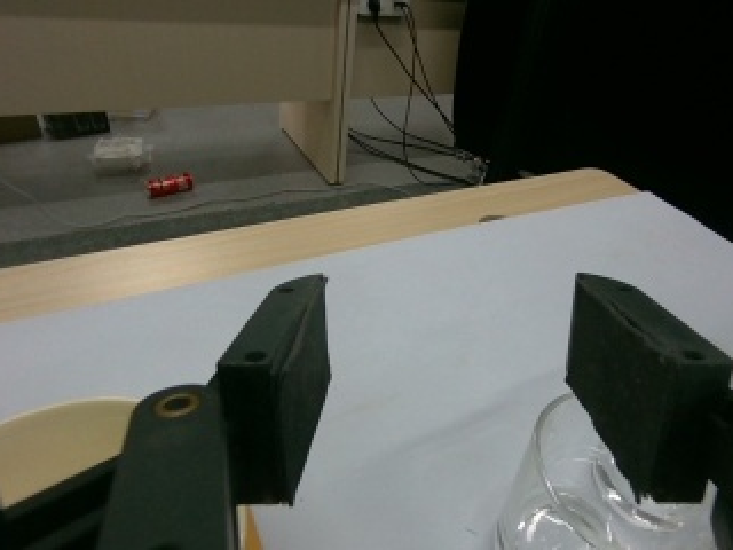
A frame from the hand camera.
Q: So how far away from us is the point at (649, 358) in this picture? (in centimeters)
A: The depth is 7.1 centimeters.
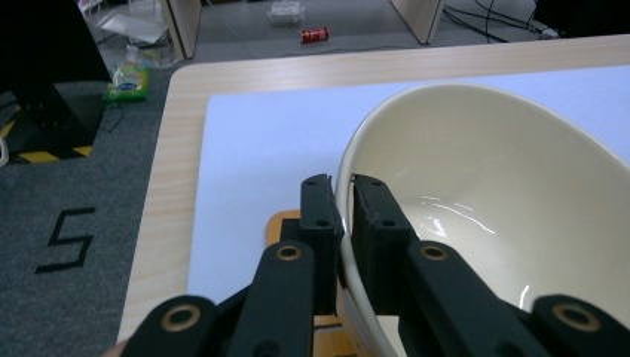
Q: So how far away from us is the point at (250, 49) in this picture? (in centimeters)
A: The depth is 160.3 centimeters.
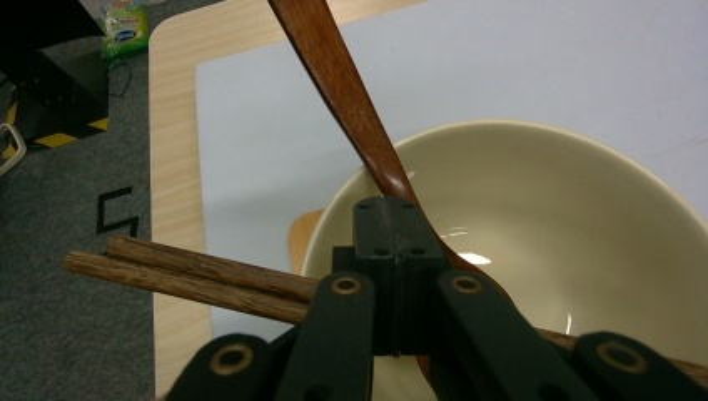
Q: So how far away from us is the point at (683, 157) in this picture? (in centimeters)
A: The depth is 18.1 centimeters.
